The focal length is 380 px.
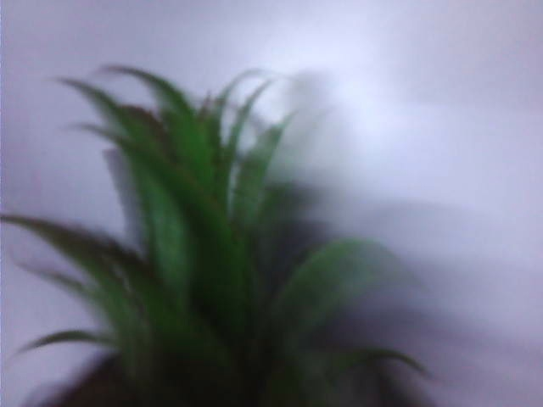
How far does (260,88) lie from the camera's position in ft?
0.369

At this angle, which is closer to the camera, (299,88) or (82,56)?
(299,88)

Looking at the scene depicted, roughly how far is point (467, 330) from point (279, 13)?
100mm

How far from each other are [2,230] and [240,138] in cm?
13.7

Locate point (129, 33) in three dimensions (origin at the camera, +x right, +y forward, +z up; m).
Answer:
(-0.049, 0.126, 0.056)

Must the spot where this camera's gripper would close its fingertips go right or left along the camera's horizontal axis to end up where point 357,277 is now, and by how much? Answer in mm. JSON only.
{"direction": "right", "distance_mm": 33}

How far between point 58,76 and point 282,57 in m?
0.090

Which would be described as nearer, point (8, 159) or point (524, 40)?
point (524, 40)

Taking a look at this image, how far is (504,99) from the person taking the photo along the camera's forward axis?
0.089m

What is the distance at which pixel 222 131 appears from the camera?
12.0 centimetres

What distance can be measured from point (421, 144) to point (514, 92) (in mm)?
23

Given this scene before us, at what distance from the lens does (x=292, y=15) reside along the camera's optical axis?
105 mm

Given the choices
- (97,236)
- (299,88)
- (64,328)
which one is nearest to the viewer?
(299,88)

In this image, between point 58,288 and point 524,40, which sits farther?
point 58,288

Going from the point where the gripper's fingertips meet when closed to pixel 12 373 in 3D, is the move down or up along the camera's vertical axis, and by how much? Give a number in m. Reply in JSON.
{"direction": "down", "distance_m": 0.055}

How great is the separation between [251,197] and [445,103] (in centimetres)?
5.9

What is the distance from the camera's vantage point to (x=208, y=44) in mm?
116

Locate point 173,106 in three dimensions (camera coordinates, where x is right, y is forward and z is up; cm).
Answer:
(-3.4, 12.3, 3.1)

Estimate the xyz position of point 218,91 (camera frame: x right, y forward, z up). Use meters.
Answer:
(-0.018, 0.118, 0.035)

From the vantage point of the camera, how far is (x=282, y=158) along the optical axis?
115 mm

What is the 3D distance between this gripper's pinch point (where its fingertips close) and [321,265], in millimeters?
37

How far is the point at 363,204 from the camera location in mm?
108

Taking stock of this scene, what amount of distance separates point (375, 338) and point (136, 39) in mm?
121

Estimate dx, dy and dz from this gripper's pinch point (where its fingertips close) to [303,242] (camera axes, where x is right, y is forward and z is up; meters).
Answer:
(0.017, 0.023, 0.026)

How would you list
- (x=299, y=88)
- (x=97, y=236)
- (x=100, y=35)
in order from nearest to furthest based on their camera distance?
(x=299, y=88) → (x=100, y=35) → (x=97, y=236)

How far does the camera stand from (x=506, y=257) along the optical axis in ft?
0.316

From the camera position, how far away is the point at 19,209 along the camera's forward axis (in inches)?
6.75
